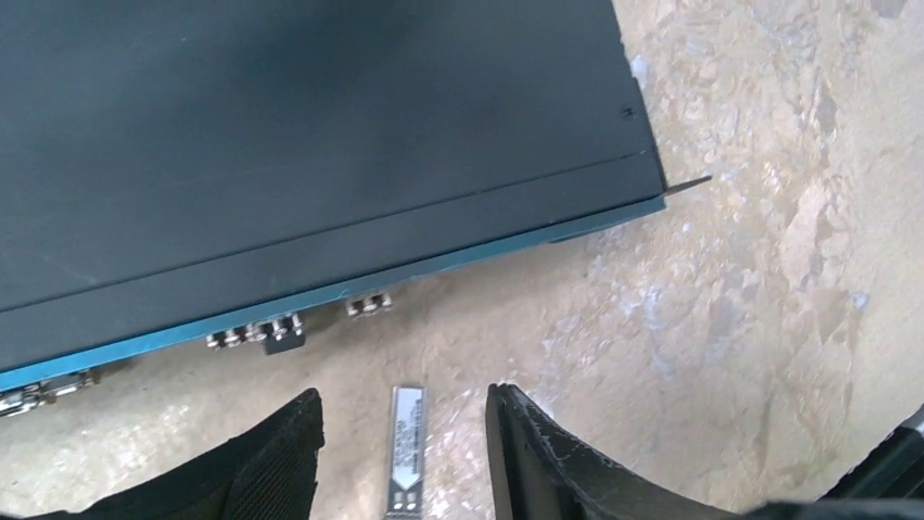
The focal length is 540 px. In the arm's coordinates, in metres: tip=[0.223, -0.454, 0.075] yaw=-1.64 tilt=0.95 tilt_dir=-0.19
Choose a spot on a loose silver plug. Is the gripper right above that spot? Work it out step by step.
Loose silver plug: pixel (406, 459)
Where the gripper would land: (390, 384)
Error right in the picture ≈ 0.005 m
Error up in the picture ≈ -0.027 m
Picture right, in the arm's axes = (cos(yaw), sin(yaw)) = (cos(-1.64), sin(-1.64)) = (-0.069, -0.998)
Picture up, in the arm's axes = (-sin(yaw), cos(yaw)) = (0.998, -0.069)
Move = error right * picture right + error up * picture up = 0.005 * (-0.069, -0.998) + (-0.027) * (0.998, -0.069) = (-0.027, -0.003) m
New position = tip + move = (0.223, -0.454) + (-0.027, -0.003) = (0.196, -0.457) m
Distance to move = sqrt((-0.027)^2 + (-0.003)^2) = 0.027 m
Lined up (within 0.02 m)? 0.027 >= 0.02, so no
